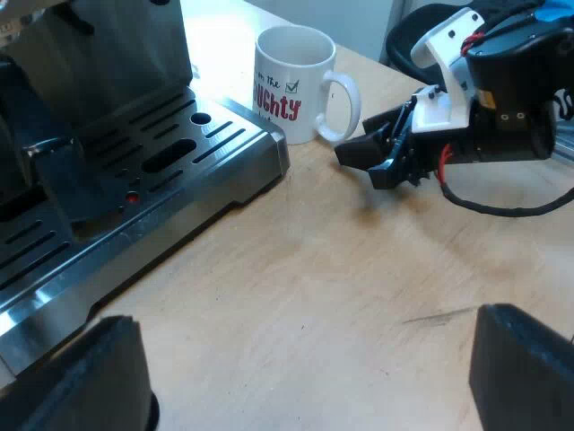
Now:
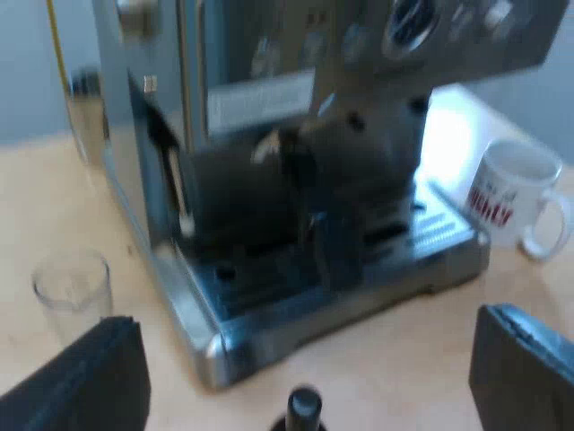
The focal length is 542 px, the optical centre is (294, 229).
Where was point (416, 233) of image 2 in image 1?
[205, 149]
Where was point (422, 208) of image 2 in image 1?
[206, 120]
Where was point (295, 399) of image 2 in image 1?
hidden
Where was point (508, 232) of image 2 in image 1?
[302, 124]
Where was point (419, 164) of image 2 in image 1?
[190, 69]
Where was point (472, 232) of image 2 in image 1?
[264, 134]
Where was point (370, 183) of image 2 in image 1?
[141, 103]
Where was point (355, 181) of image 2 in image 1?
[121, 105]
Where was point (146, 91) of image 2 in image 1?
out of view
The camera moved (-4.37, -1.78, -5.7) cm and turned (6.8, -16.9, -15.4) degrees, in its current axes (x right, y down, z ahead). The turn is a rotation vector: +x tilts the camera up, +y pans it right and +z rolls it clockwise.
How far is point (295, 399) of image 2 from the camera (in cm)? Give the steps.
In image 1: hidden, so can't triangulate
Depth by eye ≈ 38.4 cm
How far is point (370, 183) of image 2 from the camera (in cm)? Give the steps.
In image 1: (141, 103)
Lens distortion: small
With the camera's turn undone = (141, 103) rotated by (-6.8, 16.9, 15.4) degrees = (333, 158)
Parallax in x = 333 − 370 = -37 px
Pixels from centre = 333 − 294 = 39 px
Depth = (focal length × move right − pixels from centre × move ahead) / parallax = (542 × (-4.37) − 39 × (-5.7)) / (-37) = (-2368.54 − (-222.3)) / (-37) = -2146.24 / (-37) = 58.0 cm
